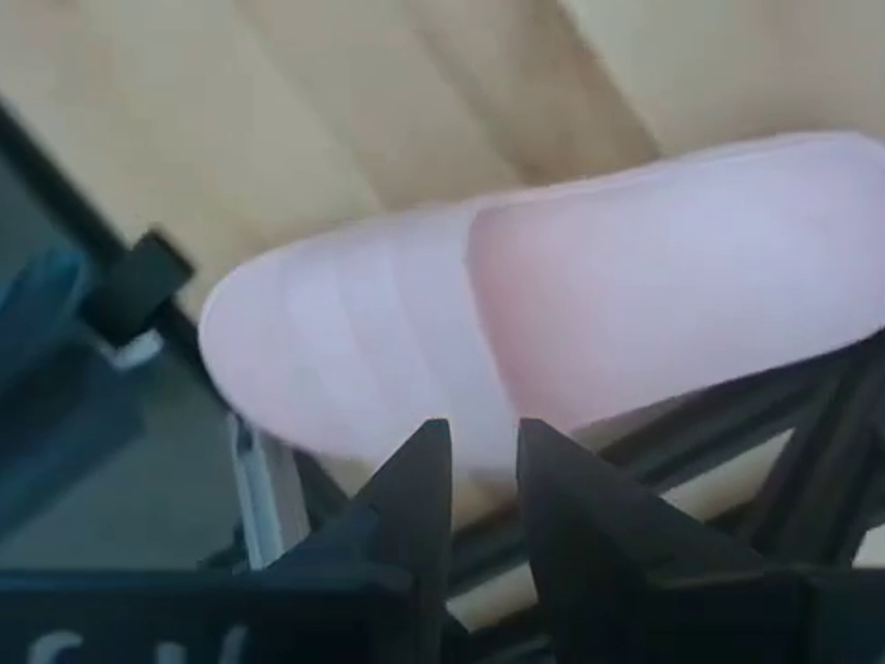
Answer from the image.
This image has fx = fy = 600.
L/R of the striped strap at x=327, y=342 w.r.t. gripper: left
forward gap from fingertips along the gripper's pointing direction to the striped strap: 103 millimetres
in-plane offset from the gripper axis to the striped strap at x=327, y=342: left by 49 millimetres / down by 21 millimetres
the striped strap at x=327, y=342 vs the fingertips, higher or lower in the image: higher
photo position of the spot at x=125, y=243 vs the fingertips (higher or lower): higher
